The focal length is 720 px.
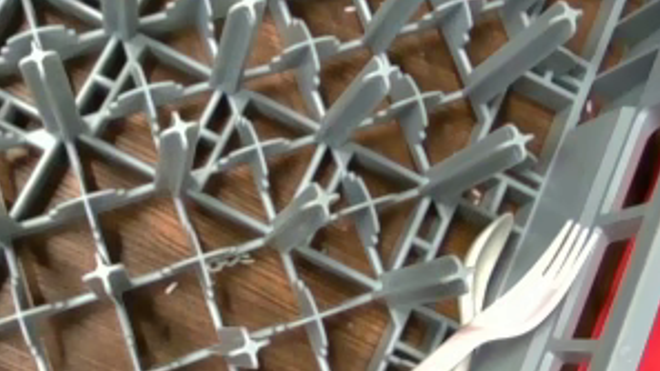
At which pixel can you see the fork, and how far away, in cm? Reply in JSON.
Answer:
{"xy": [556, 272], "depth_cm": 28.8}

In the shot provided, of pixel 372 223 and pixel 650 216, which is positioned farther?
pixel 372 223

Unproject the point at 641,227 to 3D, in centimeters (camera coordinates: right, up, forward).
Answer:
(10.5, -1.5, 26.6)

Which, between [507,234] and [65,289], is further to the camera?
[507,234]

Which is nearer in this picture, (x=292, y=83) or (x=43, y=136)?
(x=43, y=136)

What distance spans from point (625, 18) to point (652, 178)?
89 millimetres

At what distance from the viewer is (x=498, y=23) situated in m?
0.374

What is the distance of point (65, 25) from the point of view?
324mm

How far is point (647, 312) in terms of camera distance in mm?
251

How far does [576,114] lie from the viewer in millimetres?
360

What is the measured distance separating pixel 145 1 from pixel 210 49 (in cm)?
3.7

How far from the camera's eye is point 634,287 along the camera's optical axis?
0.829 feet

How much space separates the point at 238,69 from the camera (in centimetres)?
29.5

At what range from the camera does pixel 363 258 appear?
1.074 feet

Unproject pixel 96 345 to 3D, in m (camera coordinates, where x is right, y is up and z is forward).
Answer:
(-0.101, -0.069, 0.298)

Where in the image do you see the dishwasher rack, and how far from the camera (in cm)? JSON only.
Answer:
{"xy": [65, 141], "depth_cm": 30.1}

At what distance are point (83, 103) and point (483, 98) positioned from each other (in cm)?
18.3

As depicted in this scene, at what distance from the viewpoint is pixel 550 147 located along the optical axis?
0.362 meters

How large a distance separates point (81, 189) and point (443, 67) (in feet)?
0.600
